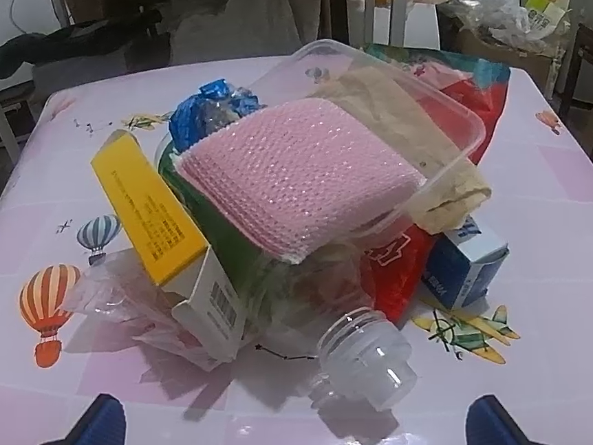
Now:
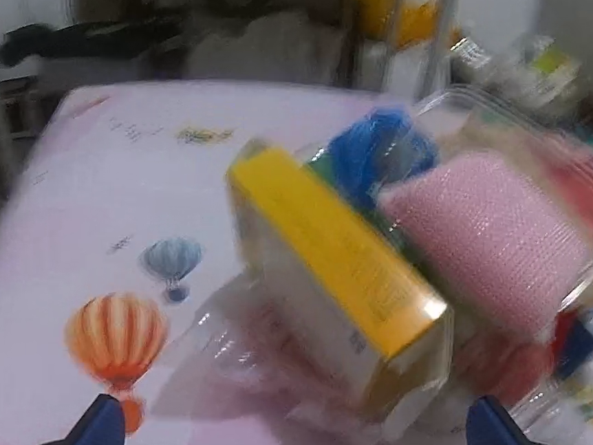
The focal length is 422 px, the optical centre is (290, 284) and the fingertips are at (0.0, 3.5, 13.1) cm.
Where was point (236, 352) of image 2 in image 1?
[111, 298]
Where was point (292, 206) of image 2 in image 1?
[120, 179]
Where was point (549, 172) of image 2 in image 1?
[416, 104]
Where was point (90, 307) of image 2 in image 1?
[35, 279]
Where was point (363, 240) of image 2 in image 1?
[161, 196]
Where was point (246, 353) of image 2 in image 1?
[119, 297]
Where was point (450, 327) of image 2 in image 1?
[211, 257]
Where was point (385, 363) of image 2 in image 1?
[160, 291]
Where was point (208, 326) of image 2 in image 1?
[97, 280]
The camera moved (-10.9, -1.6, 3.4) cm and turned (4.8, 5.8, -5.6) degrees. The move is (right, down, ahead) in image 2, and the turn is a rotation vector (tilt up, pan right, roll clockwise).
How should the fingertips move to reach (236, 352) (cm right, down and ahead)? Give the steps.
Match in image 1: (111, 298)
Lens distortion: small
Without the rotation = (111, 298) rotated by (-4.8, -5.8, 5.6) degrees = (55, 314)
Shift in x = 55 - 236 = -181 px
Pixels from centre = 55 - 290 = -235 px
Depth = (focal length * move right - pixels from centre * move ahead) / shift = (422 * (-10.9) - (-235) * 3.4) / (-181) = (-4599.8 - (-799)) / (-181) = -3800.8 / (-181) = 21.0 cm
Right of the camera = (x - centre x) * depth / focal length = (236 - 290) * 21.0 / 422 = -2.7 cm
Down from the camera = (y - centre y) * depth / focal length = (352 - 284) * 21.0 / 422 = 3.4 cm
Offset = (right, down, depth) - fingertips = (-2.7, 3.4, 21.0) - (0.0, 3.5, 13.1) = (-2.7, -0.1, 7.9) cm
Is that point where the fingertips would close? no
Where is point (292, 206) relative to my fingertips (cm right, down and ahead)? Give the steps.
Match in image 1: (120, 179)
Lens distortion: too large to triangulate
Estimated depth ≈ 17.2 cm
Right of the camera = (x - centre x) * depth / focal length = (292 - 290) * 17.2 / 422 = 0.1 cm
Down from the camera = (y - centre y) * depth / focal length = (206 - 284) * 17.2 / 422 = -3.2 cm
Offset = (right, down, depth) - fingertips = (0.1, -3.2, 17.2) - (0.0, 3.5, 13.1) = (0.1, -6.7, 4.1) cm
Is that point where the fingertips would close? no
